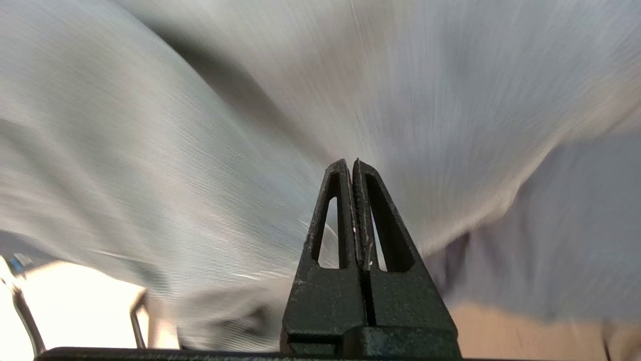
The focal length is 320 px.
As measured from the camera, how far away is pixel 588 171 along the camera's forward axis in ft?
0.57

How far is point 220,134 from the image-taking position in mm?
166

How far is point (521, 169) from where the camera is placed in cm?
16.6

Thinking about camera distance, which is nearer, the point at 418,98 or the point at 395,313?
the point at 395,313

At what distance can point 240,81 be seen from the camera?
0.16 m

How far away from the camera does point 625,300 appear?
7.40 inches

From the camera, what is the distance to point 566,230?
7.09 inches

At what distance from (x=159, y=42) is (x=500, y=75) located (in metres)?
0.16

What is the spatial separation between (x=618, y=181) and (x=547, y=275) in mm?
64

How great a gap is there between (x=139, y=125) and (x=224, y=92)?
5.2 cm

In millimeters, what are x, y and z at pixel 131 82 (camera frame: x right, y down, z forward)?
(-99, -51, 167)

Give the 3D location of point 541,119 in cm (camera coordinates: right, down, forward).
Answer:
(10.7, -3.0, 15.6)

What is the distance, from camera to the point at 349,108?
15.9 cm

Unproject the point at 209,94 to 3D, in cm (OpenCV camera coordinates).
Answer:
(-5.8, -4.5, 16.6)

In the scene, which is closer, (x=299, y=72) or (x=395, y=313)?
(x=395, y=313)

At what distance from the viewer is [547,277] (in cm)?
18.7

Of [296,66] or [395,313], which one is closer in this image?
[395,313]

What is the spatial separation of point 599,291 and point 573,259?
27mm

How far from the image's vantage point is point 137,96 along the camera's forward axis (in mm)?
170

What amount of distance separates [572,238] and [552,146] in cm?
5.9

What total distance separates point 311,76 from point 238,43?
37mm
